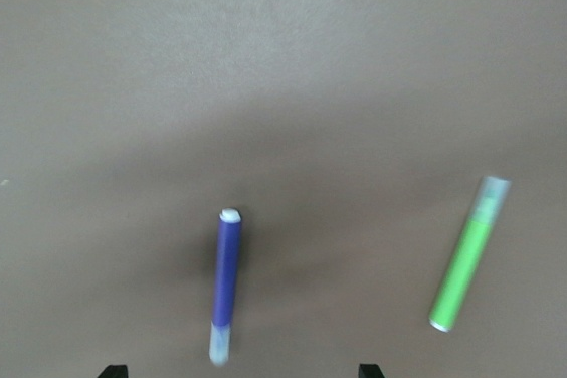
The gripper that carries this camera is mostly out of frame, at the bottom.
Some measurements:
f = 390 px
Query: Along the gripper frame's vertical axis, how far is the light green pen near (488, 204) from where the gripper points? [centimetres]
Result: Go 6.7 cm up.
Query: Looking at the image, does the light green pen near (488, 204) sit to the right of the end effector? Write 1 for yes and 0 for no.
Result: 1
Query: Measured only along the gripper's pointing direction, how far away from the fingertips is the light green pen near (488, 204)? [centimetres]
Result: Around 13.4 cm to go.
